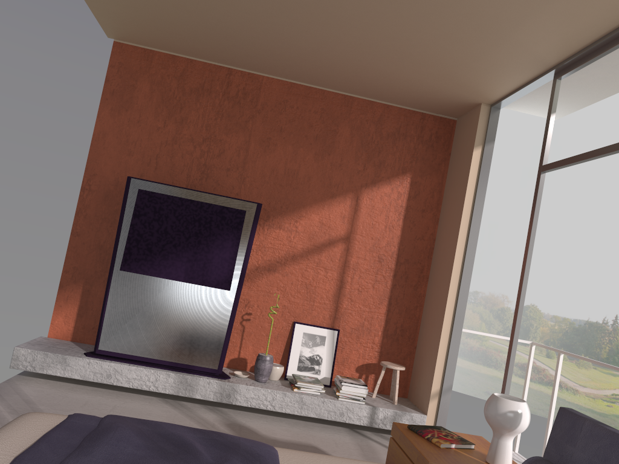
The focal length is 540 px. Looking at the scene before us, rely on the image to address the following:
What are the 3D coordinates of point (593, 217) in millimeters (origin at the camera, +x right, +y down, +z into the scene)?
(10364, -541, 19575)

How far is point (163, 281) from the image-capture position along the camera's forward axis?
4.68 meters

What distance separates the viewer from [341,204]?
5.35 m

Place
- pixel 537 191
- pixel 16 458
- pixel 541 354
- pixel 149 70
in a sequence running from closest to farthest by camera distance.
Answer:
pixel 16 458
pixel 537 191
pixel 149 70
pixel 541 354

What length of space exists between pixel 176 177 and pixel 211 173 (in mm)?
336

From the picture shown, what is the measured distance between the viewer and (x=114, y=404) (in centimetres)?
427

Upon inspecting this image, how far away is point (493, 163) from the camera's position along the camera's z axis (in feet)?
71.6

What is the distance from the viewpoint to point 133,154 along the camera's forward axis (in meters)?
5.13

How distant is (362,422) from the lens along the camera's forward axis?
470cm

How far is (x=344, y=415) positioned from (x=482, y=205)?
2258 millimetres

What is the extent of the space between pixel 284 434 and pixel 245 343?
1.08 meters

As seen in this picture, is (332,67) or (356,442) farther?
(332,67)

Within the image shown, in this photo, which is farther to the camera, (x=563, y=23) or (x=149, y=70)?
(x=149, y=70)

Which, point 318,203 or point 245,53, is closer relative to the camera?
point 245,53

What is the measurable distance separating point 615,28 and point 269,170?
3086mm

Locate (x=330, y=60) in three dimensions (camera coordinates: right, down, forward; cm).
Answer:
(18, -149, 465)

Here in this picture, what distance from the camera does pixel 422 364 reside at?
5115 mm

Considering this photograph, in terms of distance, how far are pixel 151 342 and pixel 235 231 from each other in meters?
1.20

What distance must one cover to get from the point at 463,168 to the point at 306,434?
2792 millimetres

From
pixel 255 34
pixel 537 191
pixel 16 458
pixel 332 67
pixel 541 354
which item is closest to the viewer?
pixel 16 458

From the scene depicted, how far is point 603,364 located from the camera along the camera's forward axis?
394cm

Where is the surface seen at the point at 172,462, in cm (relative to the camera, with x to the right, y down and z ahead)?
(-48, 81, 187)

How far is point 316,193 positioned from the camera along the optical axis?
5.32 m
